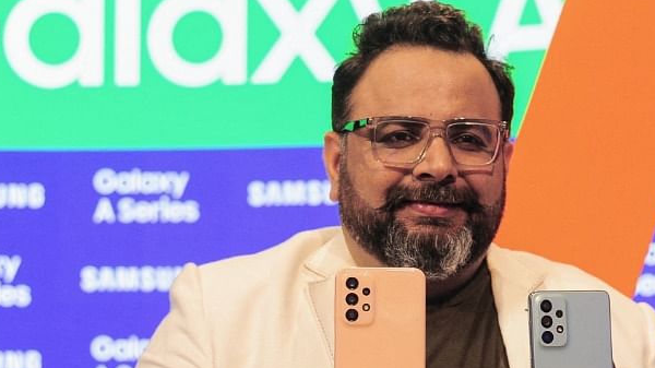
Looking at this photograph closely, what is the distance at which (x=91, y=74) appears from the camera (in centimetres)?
433

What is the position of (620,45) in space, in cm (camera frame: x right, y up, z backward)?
(58, 27, -239)

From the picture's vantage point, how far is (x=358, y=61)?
80.8 inches

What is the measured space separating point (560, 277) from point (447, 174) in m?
0.32

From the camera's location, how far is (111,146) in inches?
169

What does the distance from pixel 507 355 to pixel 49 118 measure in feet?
9.14

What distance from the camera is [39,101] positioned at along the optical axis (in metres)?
4.34

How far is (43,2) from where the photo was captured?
438cm

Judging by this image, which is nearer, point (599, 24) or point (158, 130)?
point (599, 24)

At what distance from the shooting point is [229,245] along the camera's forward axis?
420 cm

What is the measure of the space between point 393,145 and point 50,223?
2.61m

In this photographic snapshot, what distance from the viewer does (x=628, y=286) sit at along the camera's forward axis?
2.29m

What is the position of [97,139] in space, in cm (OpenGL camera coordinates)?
(-79, 15, -431)

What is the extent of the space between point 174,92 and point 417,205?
2.50 meters

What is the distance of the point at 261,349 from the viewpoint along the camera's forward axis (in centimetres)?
186

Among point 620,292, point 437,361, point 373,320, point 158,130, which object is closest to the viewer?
point 373,320

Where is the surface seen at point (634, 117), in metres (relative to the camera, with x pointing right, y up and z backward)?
(0.60, 0.13, -2.35)

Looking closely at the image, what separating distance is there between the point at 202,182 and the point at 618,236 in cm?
218

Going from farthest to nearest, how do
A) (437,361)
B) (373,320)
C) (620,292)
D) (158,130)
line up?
(158,130)
(620,292)
(437,361)
(373,320)

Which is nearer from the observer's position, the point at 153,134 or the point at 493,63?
the point at 493,63

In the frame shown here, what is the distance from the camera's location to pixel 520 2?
13.3ft

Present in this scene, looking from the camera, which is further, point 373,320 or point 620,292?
point 620,292

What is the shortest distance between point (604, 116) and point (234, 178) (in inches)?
81.2
